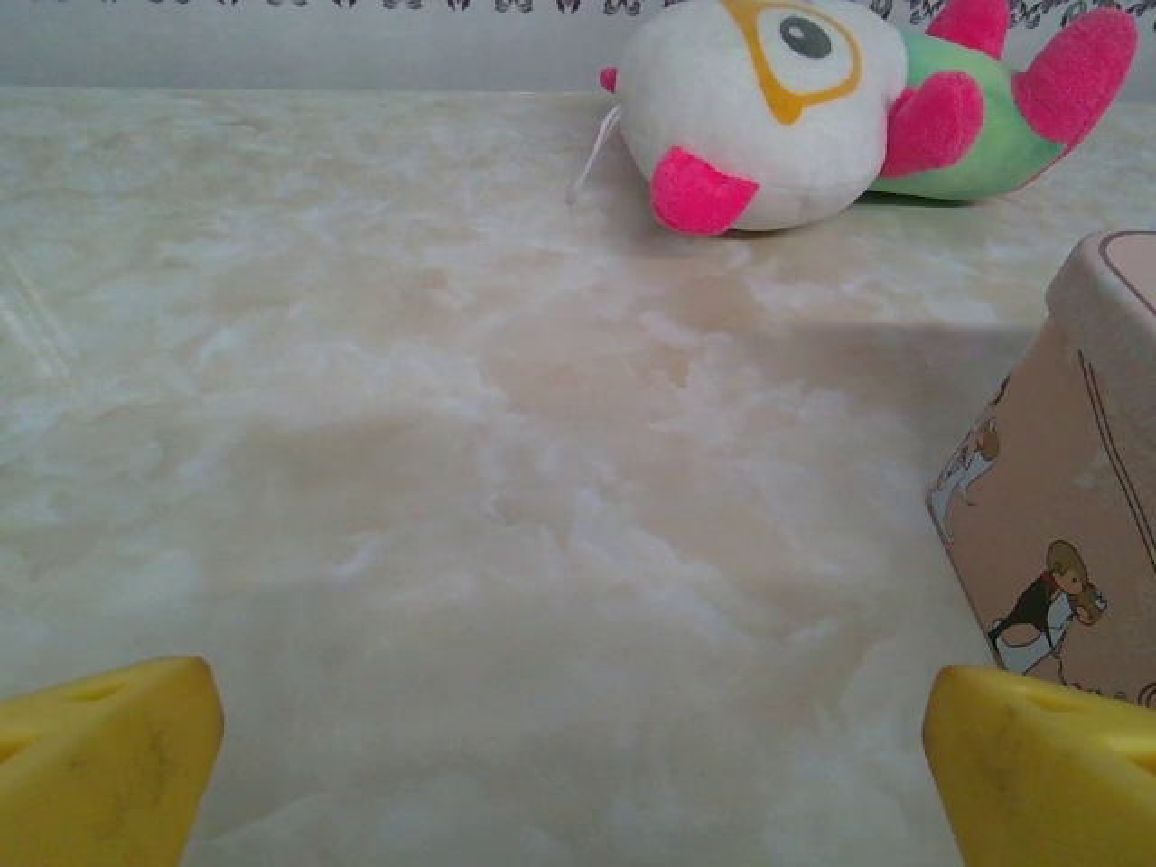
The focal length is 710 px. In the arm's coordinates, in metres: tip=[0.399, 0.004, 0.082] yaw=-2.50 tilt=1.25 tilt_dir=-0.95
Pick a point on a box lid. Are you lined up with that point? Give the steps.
Box lid: pixel (1102, 297)
Spot straight below the gripper: (544, 852)
Offset right in the image ≈ 0.106 m
Offset up in the image ≈ 0.080 m
Image right, in the arm's axes = (cos(yaw), sin(yaw)) = (cos(-2.50), sin(-2.50)) = (-0.801, -0.598)
Image up, in the arm's axes = (-sin(yaw), cos(yaw)) = (0.598, -0.801)
Move = offset right · image right + offset up · image up = 0.106 · (-0.801, -0.598) + 0.080 · (0.598, -0.801) = (-0.037, -0.127) m
Target = tip + move = (0.399, 0.004) + (-0.037, -0.127) = (0.362, -0.123) m
Distance to move = √((-0.037)² + (-0.127)²) = 0.132 m
Lined up (within 0.02 m)? 0.132 ≥ 0.02, so no
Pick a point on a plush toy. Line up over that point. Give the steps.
Plush toy: pixel (764, 112)
Spot straight below the gripper: (544, 852)
Offset right in the image ≈ 0.068 m
Offset up in the image ≈ 0.214 m
Image right, in the arm's axes = (cos(yaw), sin(yaw)) = (cos(-2.50), sin(-2.50)) = (-0.801, -0.598)
Image up, in the arm's axes = (-sin(yaw), cos(yaw)) = (0.598, -0.801)
Move = offset right · image right + offset up · image up = 0.068 · (-0.801, -0.598) + 0.214 · (0.598, -0.801) = (0.074, -0.212) m
Target = tip + move = (0.399, 0.004) + (0.074, -0.212) = (0.473, -0.208) m
Distance to move = √(0.074² + (-0.212)²) = 0.225 m
Lined up before moving (within 0.02 m)? 0.225 ≥ 0.02, so no
